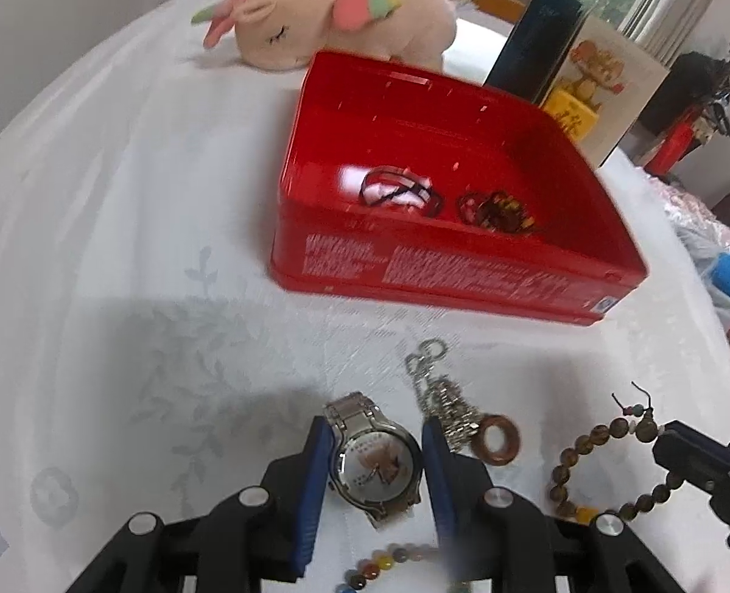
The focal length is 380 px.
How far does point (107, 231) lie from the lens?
8.21 inches

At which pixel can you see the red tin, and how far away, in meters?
(606, 243), 0.254 meters

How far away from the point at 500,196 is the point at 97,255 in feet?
0.98

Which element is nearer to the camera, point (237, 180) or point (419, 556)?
point (419, 556)

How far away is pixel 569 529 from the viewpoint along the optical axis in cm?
6.4

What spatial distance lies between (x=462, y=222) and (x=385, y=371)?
0.15 m

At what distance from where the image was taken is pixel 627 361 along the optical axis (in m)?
0.25

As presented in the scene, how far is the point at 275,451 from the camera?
0.16 m

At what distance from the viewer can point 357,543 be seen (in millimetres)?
144

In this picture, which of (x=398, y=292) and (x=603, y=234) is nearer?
(x=398, y=292)

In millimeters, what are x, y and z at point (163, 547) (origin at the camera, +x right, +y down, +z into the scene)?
(-44, 51, 57)

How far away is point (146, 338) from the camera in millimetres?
177

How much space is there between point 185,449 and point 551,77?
1.527 ft

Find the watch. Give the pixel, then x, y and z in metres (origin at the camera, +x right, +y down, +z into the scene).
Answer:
[375,465], at (0.003, 0.053, 0.110)

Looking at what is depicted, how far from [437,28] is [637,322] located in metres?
0.40

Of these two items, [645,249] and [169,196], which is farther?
[645,249]

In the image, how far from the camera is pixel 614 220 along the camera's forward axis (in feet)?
0.81

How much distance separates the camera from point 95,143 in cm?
25.8

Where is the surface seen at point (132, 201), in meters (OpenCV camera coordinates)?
(-0.167, -0.073, 0.227)
